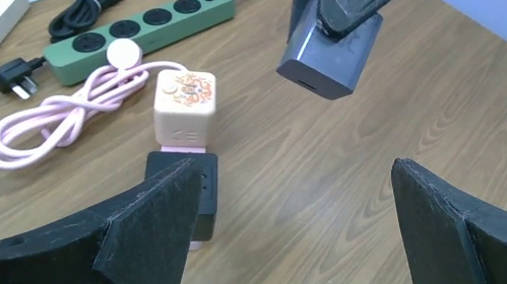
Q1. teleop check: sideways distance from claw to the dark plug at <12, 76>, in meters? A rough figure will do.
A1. 0.31 to the left

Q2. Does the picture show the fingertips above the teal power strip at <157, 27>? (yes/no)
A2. No.

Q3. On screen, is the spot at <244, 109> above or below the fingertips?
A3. Above.

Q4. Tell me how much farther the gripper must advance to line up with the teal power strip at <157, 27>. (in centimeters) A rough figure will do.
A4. 33

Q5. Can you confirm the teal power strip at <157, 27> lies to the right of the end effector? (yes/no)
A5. No.

